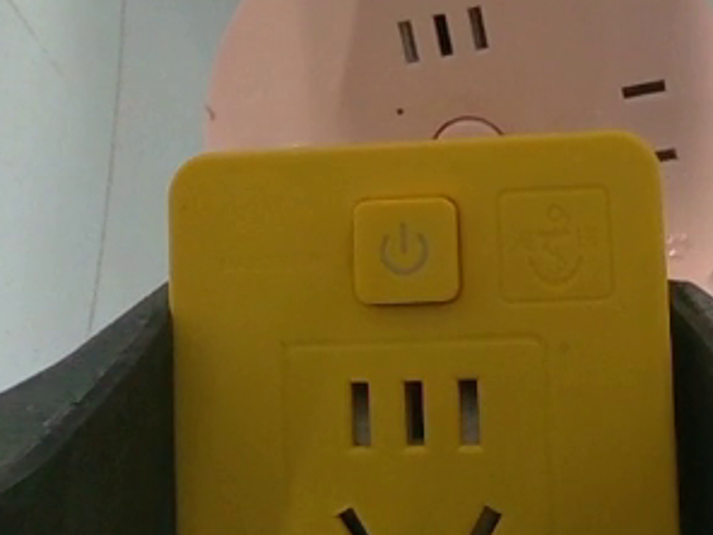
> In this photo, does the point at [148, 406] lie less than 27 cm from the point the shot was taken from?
Yes.
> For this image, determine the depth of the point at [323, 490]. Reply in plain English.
The point at [323, 490] has a depth from the camera of 11.9 cm.
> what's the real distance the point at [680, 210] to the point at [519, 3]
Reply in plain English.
The distance of the point at [680, 210] from the point at [519, 3] is about 4.8 cm.
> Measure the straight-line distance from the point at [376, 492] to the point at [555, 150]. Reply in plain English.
Going straight from the point at [376, 492] to the point at [555, 150] covers 4.3 cm.
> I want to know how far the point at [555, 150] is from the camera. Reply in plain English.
The picture puts the point at [555, 150] at a depth of 11.7 cm.
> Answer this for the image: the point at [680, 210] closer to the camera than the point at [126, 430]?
No.
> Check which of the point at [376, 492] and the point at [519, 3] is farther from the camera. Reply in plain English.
For the point at [376, 492] versus the point at [519, 3], the deeper object is the point at [519, 3].
